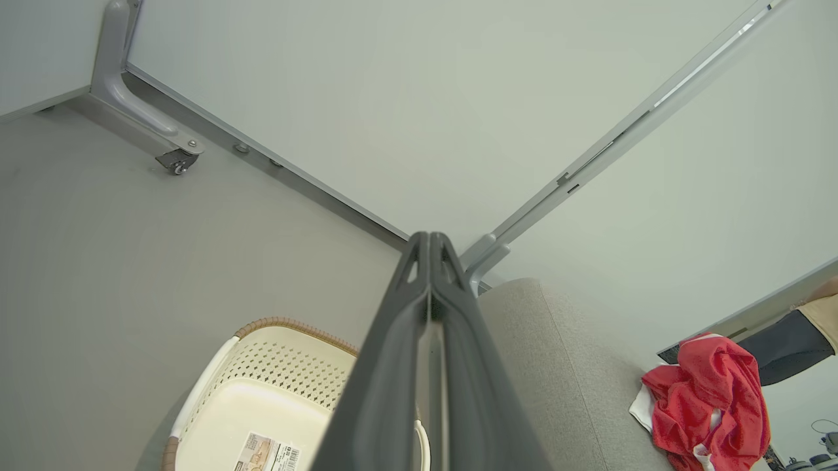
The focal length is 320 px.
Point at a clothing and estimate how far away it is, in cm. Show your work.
Position in the image: (710, 408)
Edges: (651, 418), (762, 395)
Span in the image = √((762 − 651)² + (418 − 395)²) = 113 px
True span ≈ 17.0 cm
Distance from the camera = focal length × true span ÷ span in the image = 320 × 17.0 ÷ 113 = 48.1 cm
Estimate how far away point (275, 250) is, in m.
0.700
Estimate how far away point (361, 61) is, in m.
0.663
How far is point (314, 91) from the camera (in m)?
0.697
